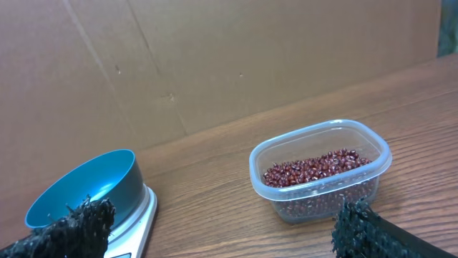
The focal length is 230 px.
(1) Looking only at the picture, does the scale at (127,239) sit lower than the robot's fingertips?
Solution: Yes
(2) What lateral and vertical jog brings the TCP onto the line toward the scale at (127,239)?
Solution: Left: 14.7 cm / down: 21.7 cm
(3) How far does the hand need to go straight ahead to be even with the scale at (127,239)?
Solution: 16.7 cm
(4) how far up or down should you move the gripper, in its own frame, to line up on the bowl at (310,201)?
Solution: Down: 11.1 cm
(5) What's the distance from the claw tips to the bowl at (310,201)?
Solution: 19.5 cm
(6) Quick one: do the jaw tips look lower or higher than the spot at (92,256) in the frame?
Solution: Higher
